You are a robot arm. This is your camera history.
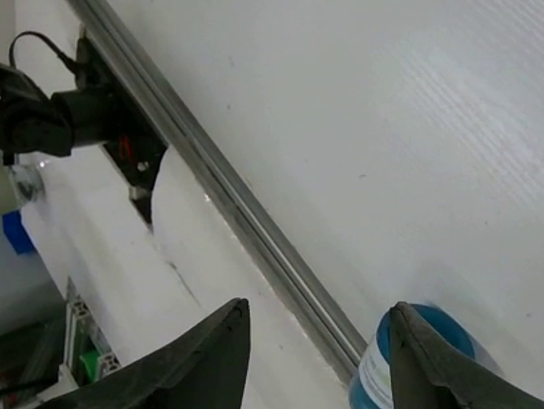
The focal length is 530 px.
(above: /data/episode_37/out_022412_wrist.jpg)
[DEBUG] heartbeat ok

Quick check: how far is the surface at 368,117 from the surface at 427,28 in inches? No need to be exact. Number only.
3

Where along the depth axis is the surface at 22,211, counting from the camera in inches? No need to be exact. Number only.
45

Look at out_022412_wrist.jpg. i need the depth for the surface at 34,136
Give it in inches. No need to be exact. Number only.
22

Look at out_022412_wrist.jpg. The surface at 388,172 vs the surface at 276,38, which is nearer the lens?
surface at 388,172

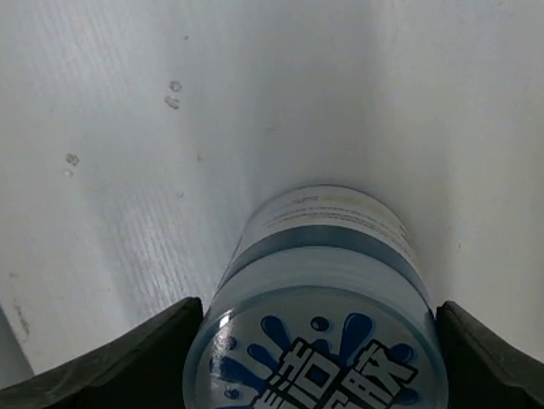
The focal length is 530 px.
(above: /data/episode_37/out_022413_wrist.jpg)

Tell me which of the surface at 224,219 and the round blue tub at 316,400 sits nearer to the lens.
round blue tub at 316,400

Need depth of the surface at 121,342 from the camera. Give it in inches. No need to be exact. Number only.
4

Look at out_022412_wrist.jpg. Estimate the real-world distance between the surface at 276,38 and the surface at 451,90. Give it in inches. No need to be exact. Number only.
6

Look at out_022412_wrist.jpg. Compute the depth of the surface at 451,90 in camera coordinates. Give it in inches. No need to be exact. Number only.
12

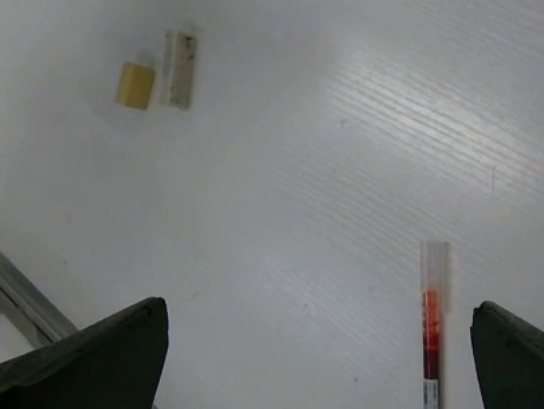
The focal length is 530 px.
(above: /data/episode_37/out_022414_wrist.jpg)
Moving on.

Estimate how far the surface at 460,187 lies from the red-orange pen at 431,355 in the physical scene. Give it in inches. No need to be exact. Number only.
4

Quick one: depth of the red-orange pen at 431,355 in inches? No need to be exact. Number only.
12

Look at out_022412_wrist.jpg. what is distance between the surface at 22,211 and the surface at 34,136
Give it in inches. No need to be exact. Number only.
25

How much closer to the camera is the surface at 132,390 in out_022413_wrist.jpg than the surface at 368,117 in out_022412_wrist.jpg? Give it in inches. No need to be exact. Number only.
10

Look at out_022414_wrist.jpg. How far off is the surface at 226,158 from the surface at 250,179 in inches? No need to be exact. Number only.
1

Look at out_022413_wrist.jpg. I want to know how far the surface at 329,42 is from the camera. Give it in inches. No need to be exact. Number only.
6

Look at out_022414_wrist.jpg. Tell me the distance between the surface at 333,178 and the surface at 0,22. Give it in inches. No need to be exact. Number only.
16

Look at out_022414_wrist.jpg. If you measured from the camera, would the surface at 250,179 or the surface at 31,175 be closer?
surface at 250,179

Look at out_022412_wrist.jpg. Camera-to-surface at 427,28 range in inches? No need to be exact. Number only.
12

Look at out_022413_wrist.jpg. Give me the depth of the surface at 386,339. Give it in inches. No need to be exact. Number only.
4

